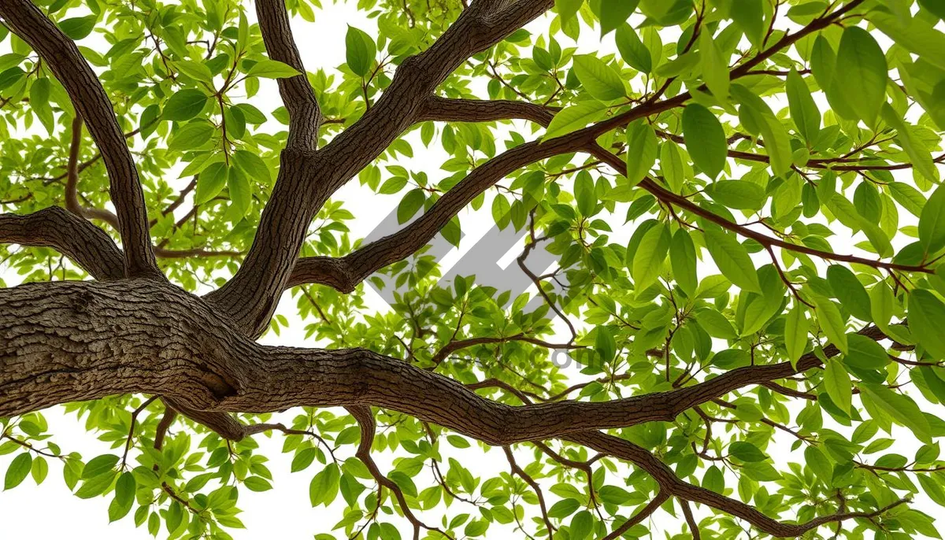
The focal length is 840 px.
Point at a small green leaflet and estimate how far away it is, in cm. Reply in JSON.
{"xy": [861, 72], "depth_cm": 71.5}
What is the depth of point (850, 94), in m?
0.720
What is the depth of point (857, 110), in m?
0.718
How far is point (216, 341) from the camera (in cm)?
106.3
